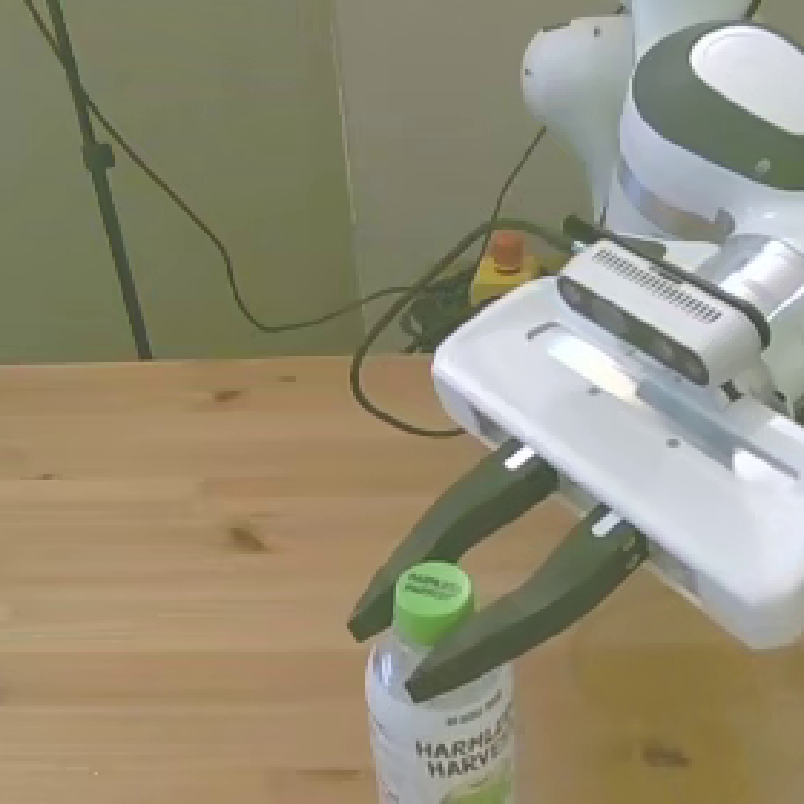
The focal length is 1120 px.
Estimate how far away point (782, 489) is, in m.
0.411
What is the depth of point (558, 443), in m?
0.449
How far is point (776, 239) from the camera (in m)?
0.459
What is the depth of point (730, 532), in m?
0.400
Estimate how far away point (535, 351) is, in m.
0.487
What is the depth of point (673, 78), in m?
0.483
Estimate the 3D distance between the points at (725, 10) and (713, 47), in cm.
17.2
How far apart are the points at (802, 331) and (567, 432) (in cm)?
10.0
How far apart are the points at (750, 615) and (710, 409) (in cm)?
9.0
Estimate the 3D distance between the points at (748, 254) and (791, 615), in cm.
15.2
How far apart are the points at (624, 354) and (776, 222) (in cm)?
8.4
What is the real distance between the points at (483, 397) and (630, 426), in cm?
6.7
